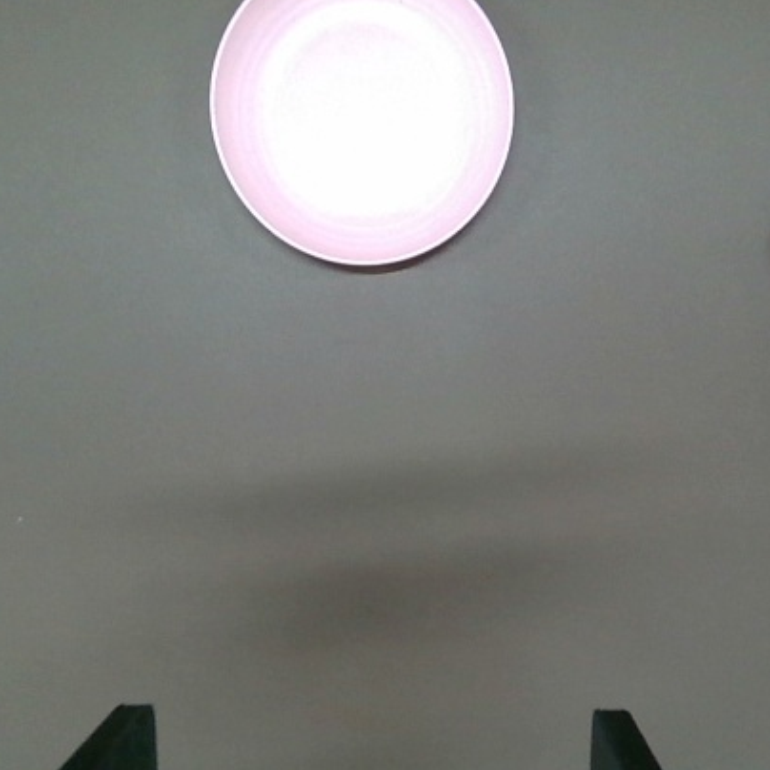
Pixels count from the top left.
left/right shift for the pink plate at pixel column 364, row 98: 3 centimeters left
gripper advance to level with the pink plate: 35 centimeters
